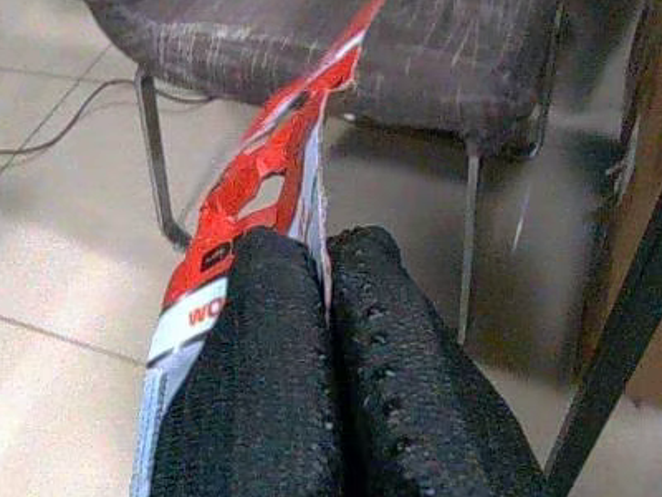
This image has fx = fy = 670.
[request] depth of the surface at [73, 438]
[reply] 84.8 centimetres
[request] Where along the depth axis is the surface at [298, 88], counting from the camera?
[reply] 15.3 centimetres
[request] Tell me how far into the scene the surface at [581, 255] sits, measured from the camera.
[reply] 95.5 centimetres
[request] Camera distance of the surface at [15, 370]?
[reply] 90.9 centimetres
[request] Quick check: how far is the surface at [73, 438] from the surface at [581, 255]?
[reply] 73.1 centimetres
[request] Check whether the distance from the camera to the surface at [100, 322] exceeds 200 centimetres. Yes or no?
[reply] no
